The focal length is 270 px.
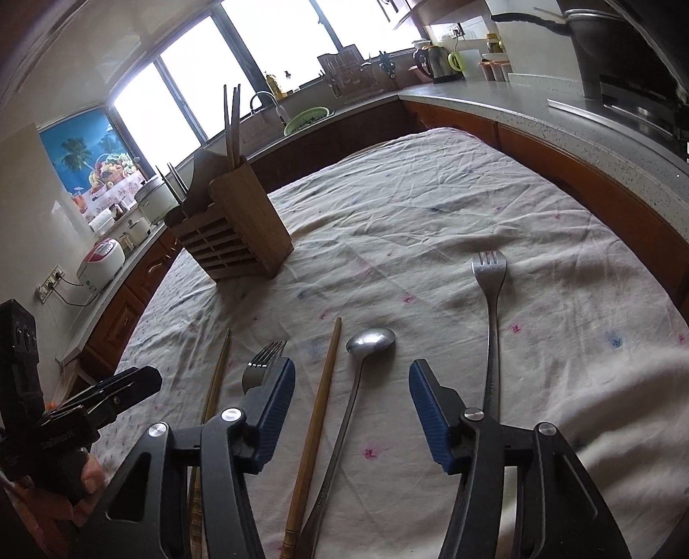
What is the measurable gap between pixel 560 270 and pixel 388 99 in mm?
1309

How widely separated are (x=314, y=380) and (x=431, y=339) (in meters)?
0.09

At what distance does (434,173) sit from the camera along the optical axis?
337 mm

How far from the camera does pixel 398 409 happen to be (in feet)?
0.49

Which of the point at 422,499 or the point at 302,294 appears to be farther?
the point at 302,294

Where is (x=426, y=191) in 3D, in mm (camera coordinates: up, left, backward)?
(132, -97, -309)

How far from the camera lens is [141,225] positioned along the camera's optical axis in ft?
4.03

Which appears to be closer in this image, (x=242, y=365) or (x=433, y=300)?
(x=433, y=300)

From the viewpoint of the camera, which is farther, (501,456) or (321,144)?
(321,144)

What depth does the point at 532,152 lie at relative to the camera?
12.20 inches

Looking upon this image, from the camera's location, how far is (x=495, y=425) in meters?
0.07

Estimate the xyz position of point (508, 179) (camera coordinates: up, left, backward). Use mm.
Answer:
(141, -193, -259)

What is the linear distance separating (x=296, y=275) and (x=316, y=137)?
3.964ft

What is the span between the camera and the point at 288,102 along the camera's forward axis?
1.44 meters

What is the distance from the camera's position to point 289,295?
277 millimetres

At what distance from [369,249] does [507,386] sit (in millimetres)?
189

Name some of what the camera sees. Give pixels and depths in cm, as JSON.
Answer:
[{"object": "single chopstick", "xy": [319, 413], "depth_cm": 16.5}]

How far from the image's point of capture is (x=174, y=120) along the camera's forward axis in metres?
1.54
